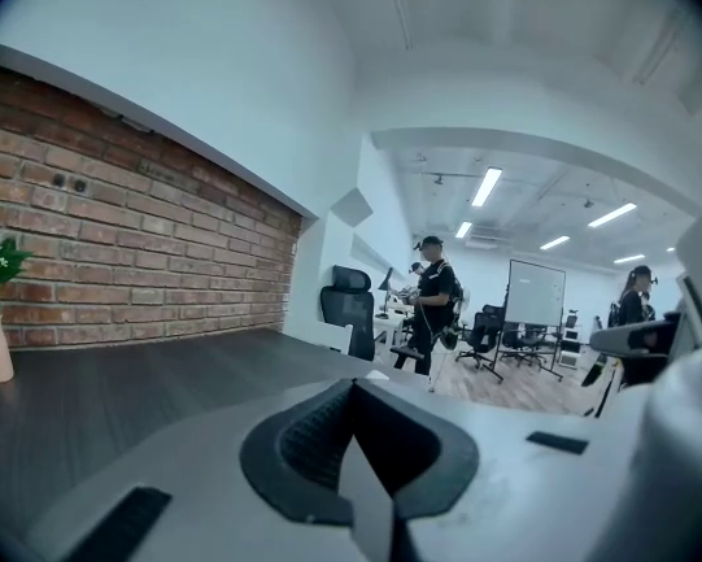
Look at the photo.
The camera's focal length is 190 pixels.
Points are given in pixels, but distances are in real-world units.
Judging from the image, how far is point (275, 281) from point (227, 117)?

81.3 centimeters

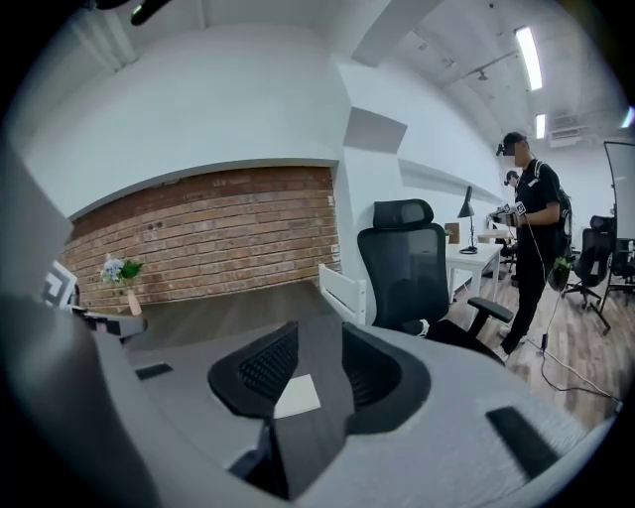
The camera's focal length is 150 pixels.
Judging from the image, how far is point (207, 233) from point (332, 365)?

84.3 centimeters

